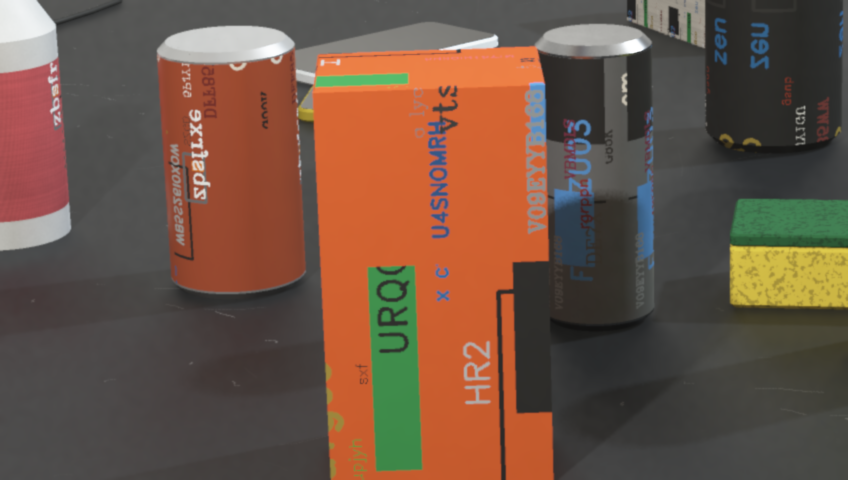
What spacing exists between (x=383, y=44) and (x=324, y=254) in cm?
76.7

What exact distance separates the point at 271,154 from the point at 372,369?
0.845ft

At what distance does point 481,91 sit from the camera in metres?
1.003

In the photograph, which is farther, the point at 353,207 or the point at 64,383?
the point at 64,383

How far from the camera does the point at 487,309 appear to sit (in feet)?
3.373

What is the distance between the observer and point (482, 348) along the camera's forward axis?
1033mm

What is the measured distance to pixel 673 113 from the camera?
160.6 centimetres

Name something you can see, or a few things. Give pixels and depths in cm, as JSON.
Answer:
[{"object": "can", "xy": [232, 161], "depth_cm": 126.4}]

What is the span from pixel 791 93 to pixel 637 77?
12.63 inches

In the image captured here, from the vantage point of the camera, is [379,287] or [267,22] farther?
[267,22]

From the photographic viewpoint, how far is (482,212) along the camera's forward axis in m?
1.017

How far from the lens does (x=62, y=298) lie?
51.11 inches

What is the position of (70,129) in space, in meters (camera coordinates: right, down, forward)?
(-0.214, -0.067, 1.618)

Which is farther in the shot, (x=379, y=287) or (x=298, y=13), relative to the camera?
(x=298, y=13)

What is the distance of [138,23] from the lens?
190.7 cm

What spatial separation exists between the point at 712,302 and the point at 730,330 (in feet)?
0.136

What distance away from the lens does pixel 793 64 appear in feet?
4.885

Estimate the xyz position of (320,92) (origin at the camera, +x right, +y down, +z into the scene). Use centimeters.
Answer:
(-3.9, -5.5, 100.3)
